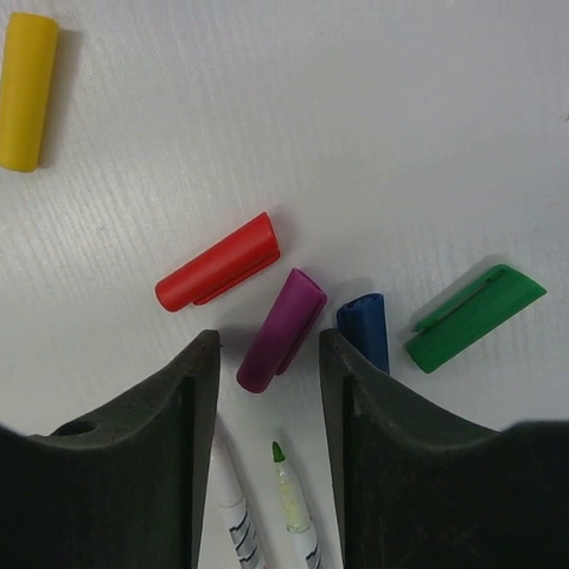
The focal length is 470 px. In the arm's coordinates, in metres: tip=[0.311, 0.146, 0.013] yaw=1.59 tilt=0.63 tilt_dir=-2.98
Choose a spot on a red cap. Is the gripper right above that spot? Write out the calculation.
Red cap: at (249, 249)
Spot straight below the gripper: (268, 340)
Gap right in the picture: about -0.004 m
Gap up in the picture: about 0.030 m
Picture right, in the arm's axes = (cos(yaw), sin(yaw)) = (cos(1.59), sin(1.59)) = (-0.019, 1.000)
Picture up, in the arm's axes = (-sin(yaw), cos(yaw)) = (-1.000, -0.019)
Move = gap right * picture right + gap up * picture up = -0.004 * (-0.019, 1.000) + 0.030 * (-1.000, -0.019) = (-0.030, -0.005) m
New position = tip + move = (0.311, 0.146) + (-0.030, -0.005) = (0.281, 0.141) m
Length of the move = sqrt((-0.030)^2 + (-0.005)^2) = 0.030 m
Lined up (within 0.02 m)? 0.030 >= 0.02, so no
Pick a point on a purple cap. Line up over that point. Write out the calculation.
Purple cap: at (300, 302)
Spot straight below the gripper: (268, 340)
Gap right in the picture: about 0.010 m
Gap up in the picture: about 0.015 m
Picture right, in the arm's axes = (cos(yaw), sin(yaw)) = (cos(1.59), sin(1.59)) = (-0.019, 1.000)
Picture up, in the arm's axes = (-sin(yaw), cos(yaw)) = (-1.000, -0.019)
Move = gap right * picture right + gap up * picture up = 0.010 * (-0.019, 1.000) + 0.015 * (-1.000, -0.019) = (-0.015, 0.010) m
New position = tip + move = (0.311, 0.146) + (-0.015, 0.010) = (0.296, 0.156) m
Length of the move = sqrt((-0.015)^2 + 0.010^2) = 0.018 m
Lined up before moving (within 0.02 m)? 0.018 < 0.02, so yes
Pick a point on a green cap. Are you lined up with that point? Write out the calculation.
Green cap: at (503, 291)
Spot straight below the gripper: (268, 340)
Gap right in the picture: about 0.069 m
Gap up in the picture: about 0.019 m
Picture right, in the arm's axes = (cos(yaw), sin(yaw)) = (cos(1.59), sin(1.59)) = (-0.019, 1.000)
Picture up, in the arm's axes = (-sin(yaw), cos(yaw)) = (-1.000, -0.019)
Move = gap right * picture right + gap up * picture up = 0.069 * (-0.019, 1.000) + 0.019 * (-1.000, -0.019) = (-0.020, 0.069) m
New position = tip + move = (0.311, 0.146) + (-0.020, 0.069) = (0.291, 0.215) m
Length of the move = sqrt((-0.020)^2 + 0.069^2) = 0.072 m
Lined up (within 0.02 m)? 0.072 >= 0.02, so no
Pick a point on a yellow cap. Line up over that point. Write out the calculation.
Yellow cap: at (31, 34)
Spot straight below the gripper: (268, 340)
Gap right in the picture: about -0.060 m
Gap up in the picture: about 0.088 m
Picture right, in the arm's axes = (cos(yaw), sin(yaw)) = (cos(1.59), sin(1.59)) = (-0.019, 1.000)
Picture up, in the arm's axes = (-sin(yaw), cos(yaw)) = (-1.000, -0.019)
Move = gap right * picture right + gap up * picture up = -0.060 * (-0.019, 1.000) + 0.088 * (-1.000, -0.019) = (-0.087, -0.062) m
New position = tip + move = (0.311, 0.146) + (-0.087, -0.062) = (0.224, 0.084) m
Length of the move = sqrt((-0.087)^2 + (-0.062)^2) = 0.107 m
Lined up before moving (within 0.02 m)? 0.107 >= 0.02, so no
